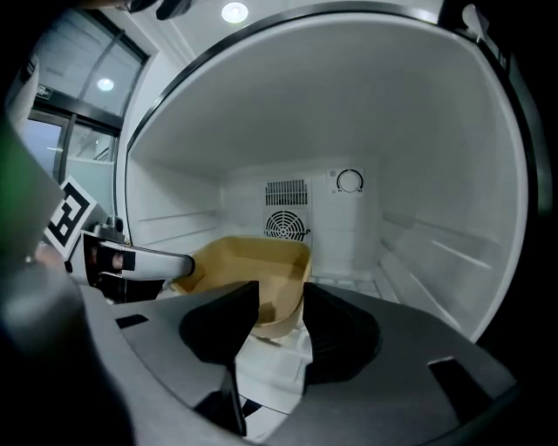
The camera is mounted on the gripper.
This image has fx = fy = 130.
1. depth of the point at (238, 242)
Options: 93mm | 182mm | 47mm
182mm
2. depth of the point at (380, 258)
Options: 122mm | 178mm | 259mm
178mm
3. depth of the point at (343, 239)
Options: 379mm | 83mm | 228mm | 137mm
228mm
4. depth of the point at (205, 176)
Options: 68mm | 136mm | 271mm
271mm
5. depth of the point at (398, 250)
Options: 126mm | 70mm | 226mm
126mm
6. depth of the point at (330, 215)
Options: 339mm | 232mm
232mm
